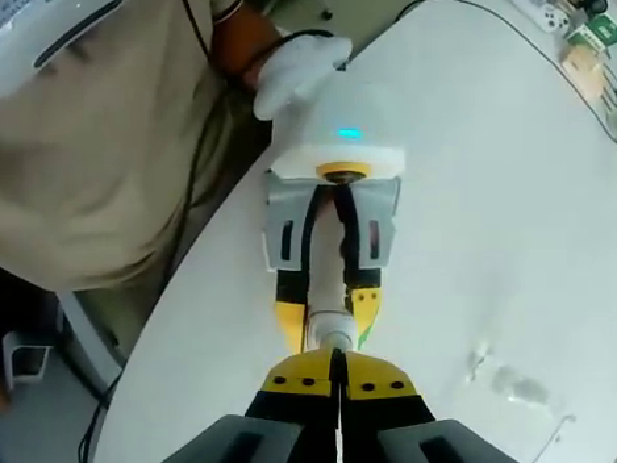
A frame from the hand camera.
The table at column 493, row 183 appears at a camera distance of 10 in.
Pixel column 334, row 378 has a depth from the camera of 3 in.
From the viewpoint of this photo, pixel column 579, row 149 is 11 in away.
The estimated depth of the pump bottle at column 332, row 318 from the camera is 6 in.
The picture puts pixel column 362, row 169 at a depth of 5 in.
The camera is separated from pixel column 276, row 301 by 7 in.
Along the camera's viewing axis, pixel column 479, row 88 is 11 in out.
